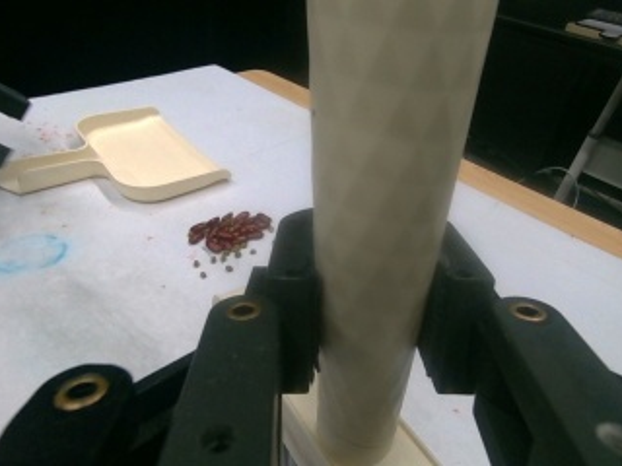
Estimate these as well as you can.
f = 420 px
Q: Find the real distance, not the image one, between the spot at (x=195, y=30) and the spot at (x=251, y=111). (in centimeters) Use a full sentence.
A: From the spot at (x=195, y=30) to the spot at (x=251, y=111) it is 95.0 centimeters.
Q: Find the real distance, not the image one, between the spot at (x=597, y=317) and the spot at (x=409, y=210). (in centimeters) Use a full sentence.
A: From the spot at (x=597, y=317) to the spot at (x=409, y=210) it is 35.3 centimeters.
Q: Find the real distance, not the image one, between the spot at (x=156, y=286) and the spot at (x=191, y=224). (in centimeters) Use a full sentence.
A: From the spot at (x=156, y=286) to the spot at (x=191, y=224) it is 7.8 centimeters.
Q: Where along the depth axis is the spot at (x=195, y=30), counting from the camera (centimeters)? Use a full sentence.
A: The spot at (x=195, y=30) lies at roughly 134.9 centimeters from the camera.
